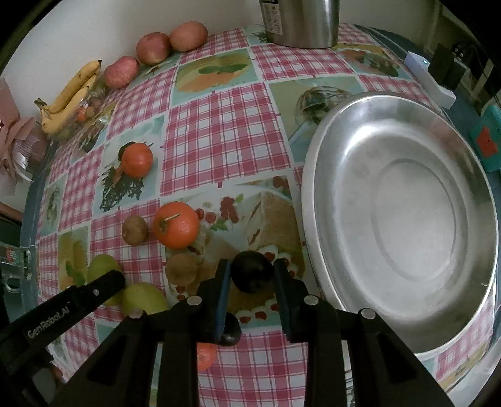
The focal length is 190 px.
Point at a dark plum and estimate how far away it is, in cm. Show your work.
Pixel: (253, 270)
Opposite edges: (252, 250), (252, 294)
Span in pixels = 294 - 250 = 44 px
Physical span ≈ 2.9 cm
Depth = focal length · physical span / span in pixels = 190 · 2.9 / 44 = 12.5 cm
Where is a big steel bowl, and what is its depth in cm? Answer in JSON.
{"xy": [404, 219], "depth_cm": 12.3}
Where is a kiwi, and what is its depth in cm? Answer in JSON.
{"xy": [135, 229], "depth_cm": 14.4}
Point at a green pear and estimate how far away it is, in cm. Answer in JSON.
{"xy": [144, 297], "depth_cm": 11.7}
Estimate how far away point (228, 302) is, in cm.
13.5
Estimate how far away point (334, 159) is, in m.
0.133
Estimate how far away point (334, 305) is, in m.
0.091
